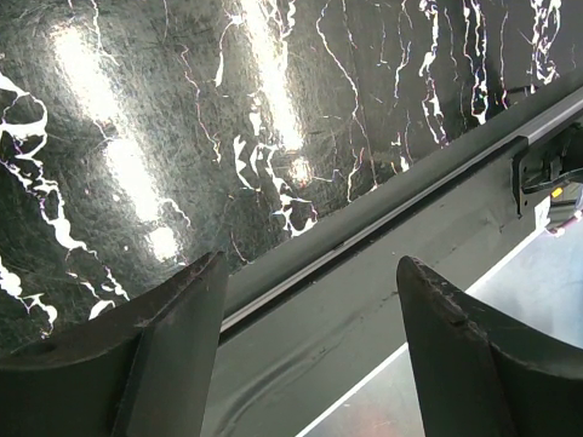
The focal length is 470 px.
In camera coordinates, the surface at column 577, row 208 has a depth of 57.5cm.
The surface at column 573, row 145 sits 48.7cm from the camera.
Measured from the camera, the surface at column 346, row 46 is 31.6cm away.
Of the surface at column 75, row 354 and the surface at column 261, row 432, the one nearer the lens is the surface at column 75, row 354.
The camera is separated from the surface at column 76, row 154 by 24.2cm.
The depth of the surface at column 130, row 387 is 7.7cm.
